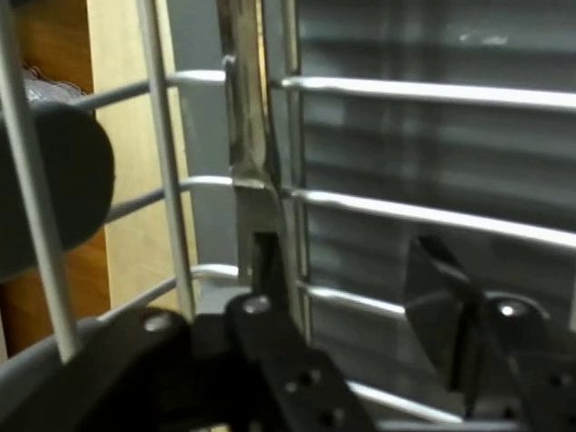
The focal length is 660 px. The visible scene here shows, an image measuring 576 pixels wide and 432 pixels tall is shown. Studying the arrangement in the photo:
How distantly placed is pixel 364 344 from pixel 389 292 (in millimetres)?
24

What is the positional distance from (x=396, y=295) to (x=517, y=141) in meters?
0.06

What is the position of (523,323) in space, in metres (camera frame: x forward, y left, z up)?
(0.127, -0.043, -0.020)

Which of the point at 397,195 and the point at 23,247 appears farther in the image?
the point at 397,195

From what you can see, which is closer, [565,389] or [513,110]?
[565,389]

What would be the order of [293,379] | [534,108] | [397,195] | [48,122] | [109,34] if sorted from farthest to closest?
[109,34] → [397,195] → [534,108] → [48,122] → [293,379]

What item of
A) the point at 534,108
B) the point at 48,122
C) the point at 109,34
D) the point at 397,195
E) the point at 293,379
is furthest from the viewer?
the point at 109,34

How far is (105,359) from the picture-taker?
0.11 m

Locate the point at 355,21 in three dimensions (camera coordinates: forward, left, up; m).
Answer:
(0.181, -0.018, 0.053)

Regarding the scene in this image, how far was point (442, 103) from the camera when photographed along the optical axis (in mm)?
179

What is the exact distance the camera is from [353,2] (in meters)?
0.18

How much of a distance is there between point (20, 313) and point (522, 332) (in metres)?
2.36

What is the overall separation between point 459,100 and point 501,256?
1.82 inches

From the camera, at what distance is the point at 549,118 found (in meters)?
0.17

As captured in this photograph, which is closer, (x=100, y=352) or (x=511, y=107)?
(x=100, y=352)

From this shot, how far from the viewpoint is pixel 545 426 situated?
92 mm

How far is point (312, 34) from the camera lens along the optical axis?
0.19m

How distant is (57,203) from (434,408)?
136 millimetres

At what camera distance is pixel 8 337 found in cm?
235.6

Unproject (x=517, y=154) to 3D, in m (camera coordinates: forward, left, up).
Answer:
(0.175, -0.058, 0.016)

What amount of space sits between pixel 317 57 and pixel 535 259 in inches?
3.20

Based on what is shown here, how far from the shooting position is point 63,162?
0.15 metres

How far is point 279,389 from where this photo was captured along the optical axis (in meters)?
0.09
